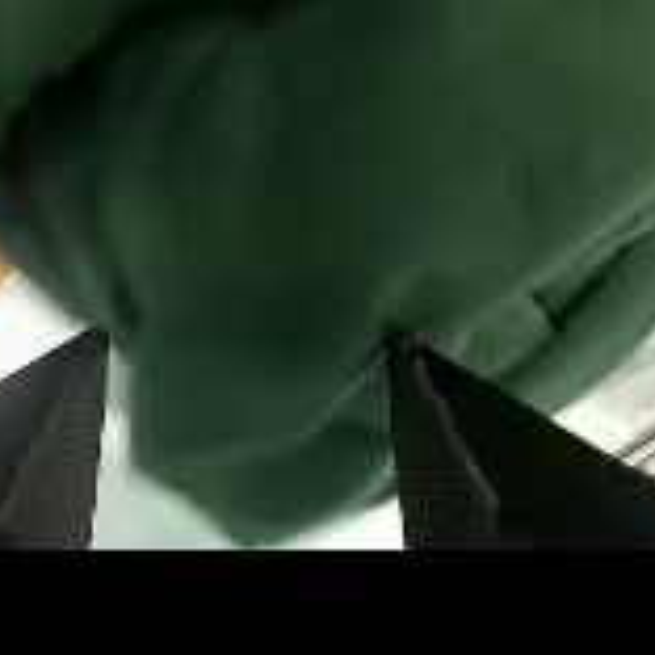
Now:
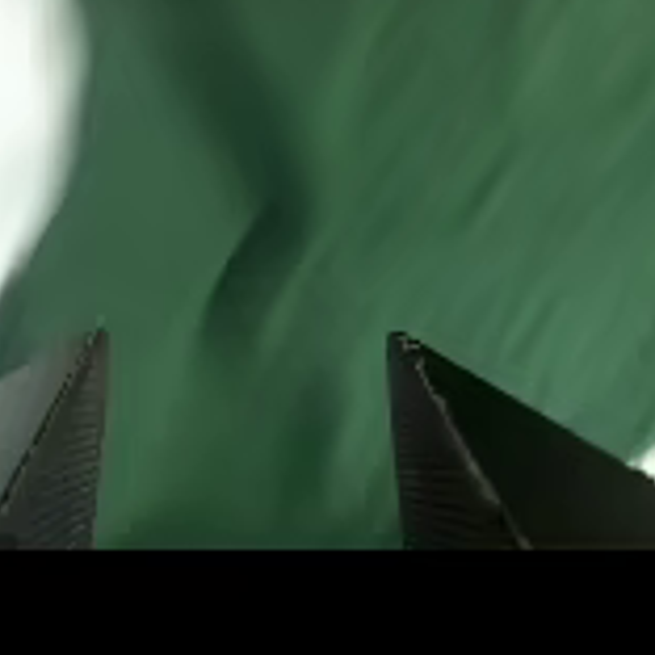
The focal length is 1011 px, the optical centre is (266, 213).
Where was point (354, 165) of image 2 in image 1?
out of view
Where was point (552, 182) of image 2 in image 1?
out of view
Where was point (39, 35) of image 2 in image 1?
out of view
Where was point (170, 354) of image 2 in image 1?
out of view
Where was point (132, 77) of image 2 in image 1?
out of view
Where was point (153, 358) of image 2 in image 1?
out of view
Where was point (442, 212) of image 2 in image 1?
out of view
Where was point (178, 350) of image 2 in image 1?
out of view
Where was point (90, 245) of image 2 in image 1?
out of view
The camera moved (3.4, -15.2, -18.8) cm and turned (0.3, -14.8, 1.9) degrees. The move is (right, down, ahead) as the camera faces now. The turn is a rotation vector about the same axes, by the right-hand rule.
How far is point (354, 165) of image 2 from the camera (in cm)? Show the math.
Match in image 1: out of view, so can't triangulate
Estimated depth ≈ 36.0 cm
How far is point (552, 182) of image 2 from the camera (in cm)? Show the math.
Match in image 1: out of view, so can't triangulate
Estimated depth ≈ 41.5 cm
